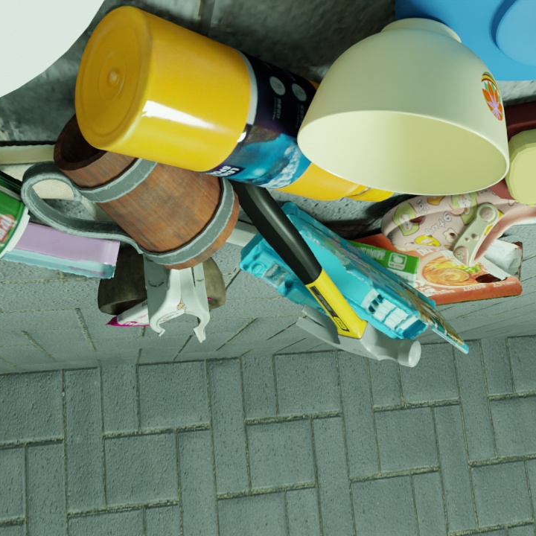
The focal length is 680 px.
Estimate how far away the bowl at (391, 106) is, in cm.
38.9
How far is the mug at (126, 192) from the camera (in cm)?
47.8
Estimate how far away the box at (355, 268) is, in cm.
74.5
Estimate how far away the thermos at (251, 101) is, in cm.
44.4
